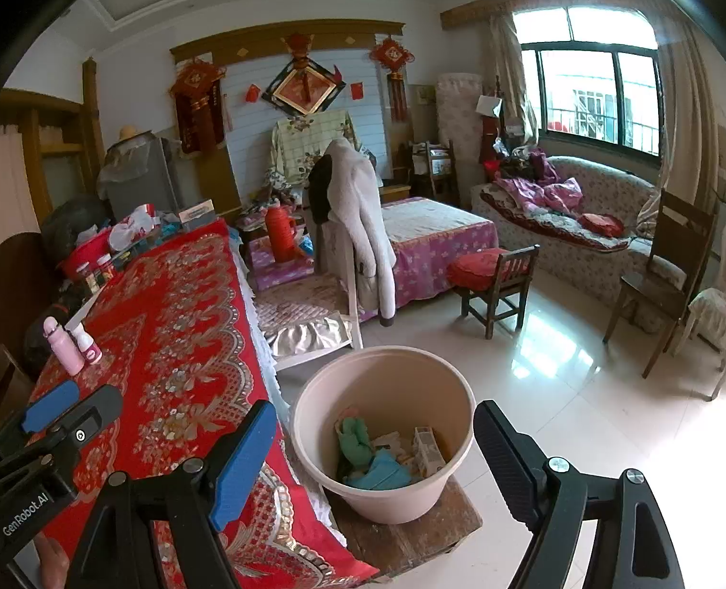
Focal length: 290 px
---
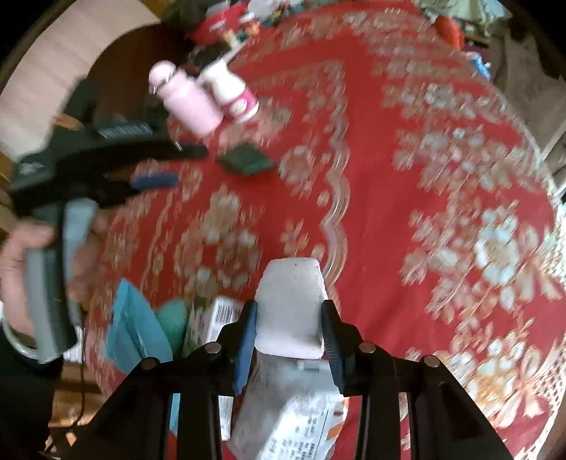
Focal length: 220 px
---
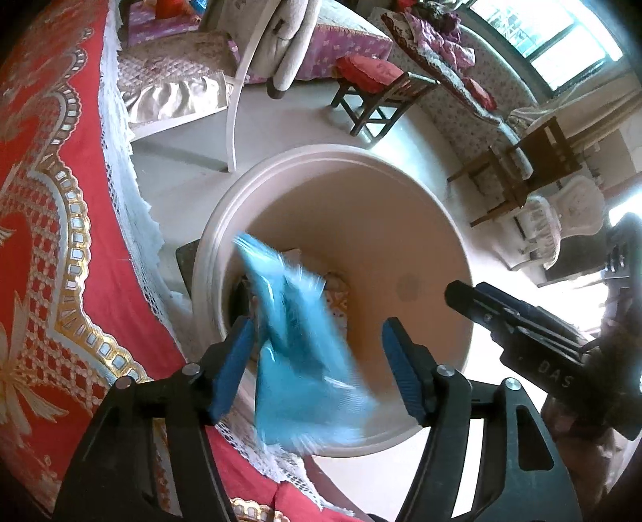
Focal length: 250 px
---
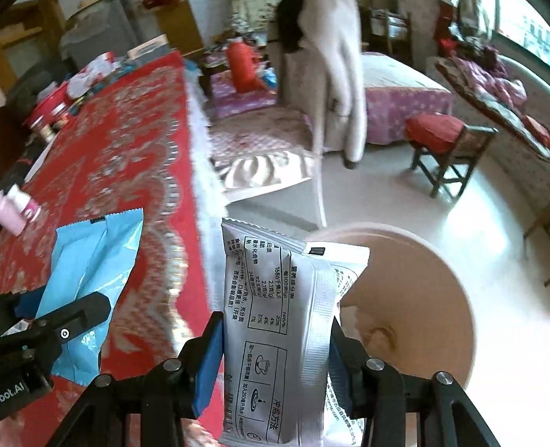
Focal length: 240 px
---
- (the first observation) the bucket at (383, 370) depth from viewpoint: 0.49 m
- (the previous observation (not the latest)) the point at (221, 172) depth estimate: 0.89 m
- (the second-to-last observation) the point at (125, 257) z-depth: 0.11 m
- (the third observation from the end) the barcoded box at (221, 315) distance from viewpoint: 0.14 m
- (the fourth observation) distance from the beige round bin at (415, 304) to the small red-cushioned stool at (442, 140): 0.99 m
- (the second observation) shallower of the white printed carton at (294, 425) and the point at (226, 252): the white printed carton at (294, 425)
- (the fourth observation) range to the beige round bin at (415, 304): 0.29 m
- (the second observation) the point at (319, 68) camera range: 0.28 m
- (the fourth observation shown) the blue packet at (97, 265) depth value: 0.12 m
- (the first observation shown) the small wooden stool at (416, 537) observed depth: 0.39 m
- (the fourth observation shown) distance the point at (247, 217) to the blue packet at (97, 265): 1.09 m
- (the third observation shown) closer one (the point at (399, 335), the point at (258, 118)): the point at (399, 335)
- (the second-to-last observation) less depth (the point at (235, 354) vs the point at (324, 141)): the point at (235, 354)
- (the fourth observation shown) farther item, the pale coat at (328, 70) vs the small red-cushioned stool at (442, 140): the small red-cushioned stool
